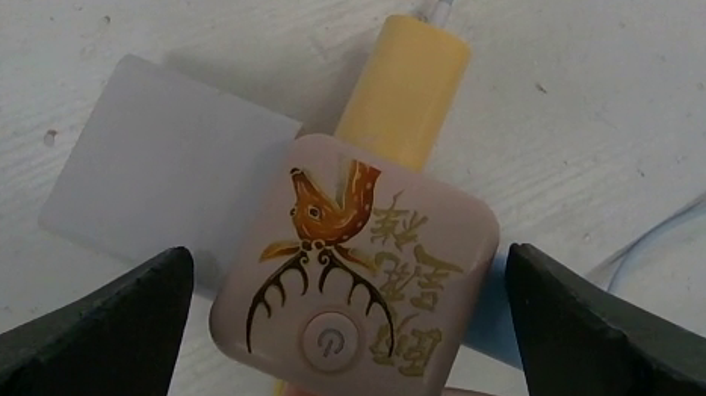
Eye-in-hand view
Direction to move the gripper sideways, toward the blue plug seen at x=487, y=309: right.
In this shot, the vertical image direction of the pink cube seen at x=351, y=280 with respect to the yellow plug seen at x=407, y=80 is down.
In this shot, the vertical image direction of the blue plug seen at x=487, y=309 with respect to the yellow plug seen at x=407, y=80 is down.
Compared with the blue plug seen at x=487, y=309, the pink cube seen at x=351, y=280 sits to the left in the photo.
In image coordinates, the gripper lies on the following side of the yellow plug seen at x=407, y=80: left.
